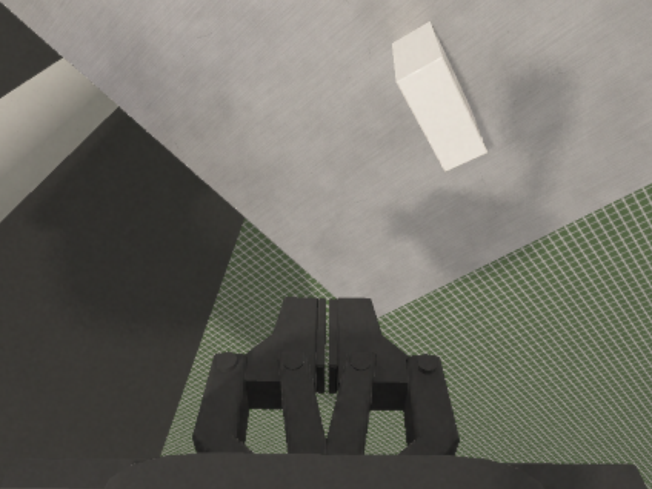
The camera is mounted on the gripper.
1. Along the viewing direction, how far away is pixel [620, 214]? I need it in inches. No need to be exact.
I'd estimate 45 inches.
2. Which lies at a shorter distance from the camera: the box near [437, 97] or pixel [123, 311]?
The box near [437, 97], by the look of it.
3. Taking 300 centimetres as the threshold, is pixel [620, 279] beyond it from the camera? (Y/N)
N
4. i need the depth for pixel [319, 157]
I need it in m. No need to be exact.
It's roughly 0.35 metres from the lens.
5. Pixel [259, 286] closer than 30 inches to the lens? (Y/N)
N
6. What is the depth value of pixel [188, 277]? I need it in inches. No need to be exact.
30 inches from the camera.
